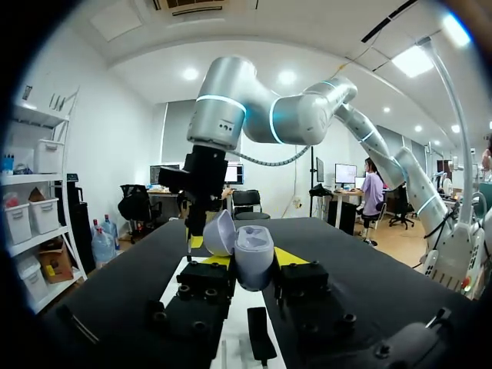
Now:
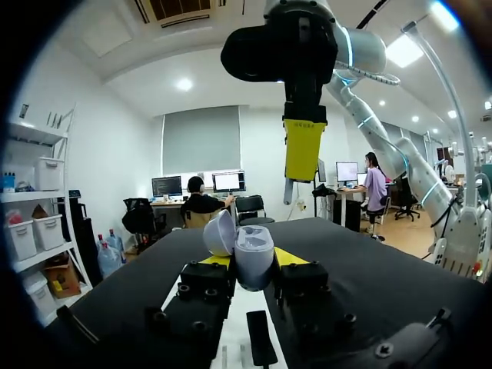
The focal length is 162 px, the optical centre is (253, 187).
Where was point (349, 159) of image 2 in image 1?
[348, 161]
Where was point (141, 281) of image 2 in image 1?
[138, 272]
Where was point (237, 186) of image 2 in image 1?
[234, 179]
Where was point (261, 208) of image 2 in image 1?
[258, 203]
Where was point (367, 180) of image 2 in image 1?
[365, 184]
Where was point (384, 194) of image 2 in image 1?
[381, 199]
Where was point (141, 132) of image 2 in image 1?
[142, 119]
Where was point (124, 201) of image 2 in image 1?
[122, 186]
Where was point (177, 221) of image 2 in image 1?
[172, 210]
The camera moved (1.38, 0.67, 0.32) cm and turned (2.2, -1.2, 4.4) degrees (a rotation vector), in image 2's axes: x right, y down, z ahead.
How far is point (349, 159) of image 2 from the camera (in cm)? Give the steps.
In image 1: (348, 161)
Lens distortion: too large to triangulate
Estimated depth ~ 290.5 cm
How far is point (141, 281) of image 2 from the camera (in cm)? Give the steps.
In image 1: (138, 272)
Lens distortion: too large to triangulate
Estimated depth ~ 22.7 cm
